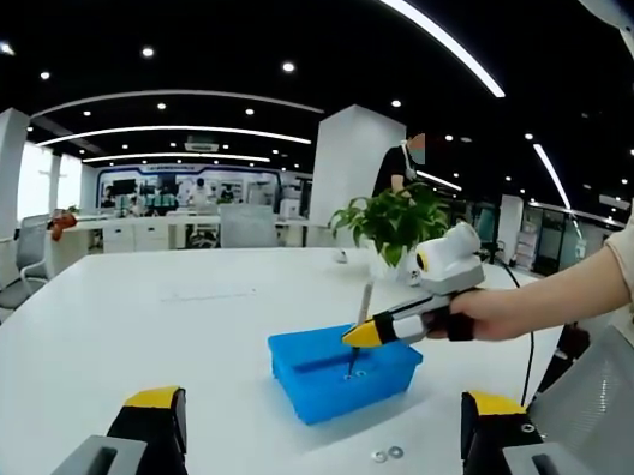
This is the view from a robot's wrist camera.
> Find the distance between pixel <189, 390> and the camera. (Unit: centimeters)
23.5
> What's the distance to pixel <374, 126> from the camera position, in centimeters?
305.8
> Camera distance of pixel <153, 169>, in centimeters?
454.9
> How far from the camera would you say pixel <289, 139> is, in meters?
4.948
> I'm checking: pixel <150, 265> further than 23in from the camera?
yes
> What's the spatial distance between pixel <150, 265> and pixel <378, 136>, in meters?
3.084
